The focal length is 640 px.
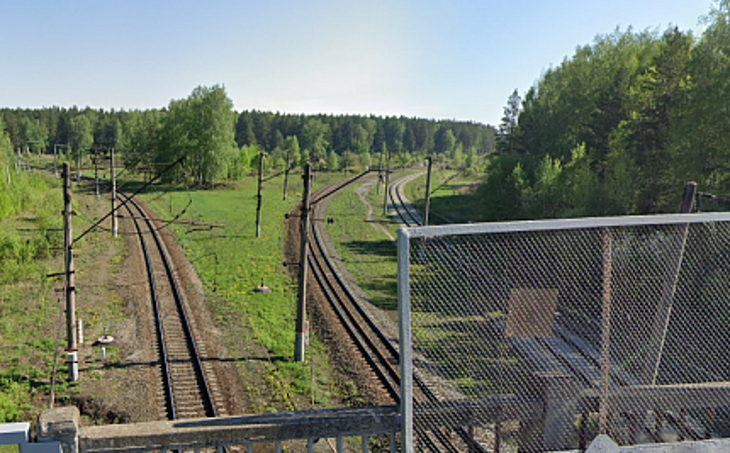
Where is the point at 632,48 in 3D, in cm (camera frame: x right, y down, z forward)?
(1905, -1266, 5043)

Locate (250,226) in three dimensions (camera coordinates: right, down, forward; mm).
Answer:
(-8232, 57, 45063)

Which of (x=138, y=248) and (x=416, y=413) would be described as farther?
(x=138, y=248)

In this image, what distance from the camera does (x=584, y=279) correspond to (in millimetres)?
4071

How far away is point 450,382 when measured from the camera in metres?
4.01

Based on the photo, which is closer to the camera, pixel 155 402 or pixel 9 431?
pixel 9 431

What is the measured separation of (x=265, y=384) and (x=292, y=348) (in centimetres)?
333

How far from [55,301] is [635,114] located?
3417 cm

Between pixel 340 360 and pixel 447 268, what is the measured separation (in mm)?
16166

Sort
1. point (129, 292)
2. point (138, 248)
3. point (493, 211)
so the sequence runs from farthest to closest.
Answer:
point (493, 211) > point (138, 248) > point (129, 292)

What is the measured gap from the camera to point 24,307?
891 inches

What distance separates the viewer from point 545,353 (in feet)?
13.2

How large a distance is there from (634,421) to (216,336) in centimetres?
1815

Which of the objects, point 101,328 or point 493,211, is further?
point 493,211

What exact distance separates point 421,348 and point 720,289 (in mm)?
1975

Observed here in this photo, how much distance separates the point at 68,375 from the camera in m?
16.2

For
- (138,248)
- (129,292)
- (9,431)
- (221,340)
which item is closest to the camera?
(9,431)

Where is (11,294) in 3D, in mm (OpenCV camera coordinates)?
(-14414, 2739, 24397)

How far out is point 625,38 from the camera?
175ft

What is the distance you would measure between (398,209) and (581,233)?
57.5 m

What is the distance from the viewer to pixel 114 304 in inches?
942

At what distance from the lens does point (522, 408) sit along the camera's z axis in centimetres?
394

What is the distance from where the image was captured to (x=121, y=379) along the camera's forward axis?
16.6 metres
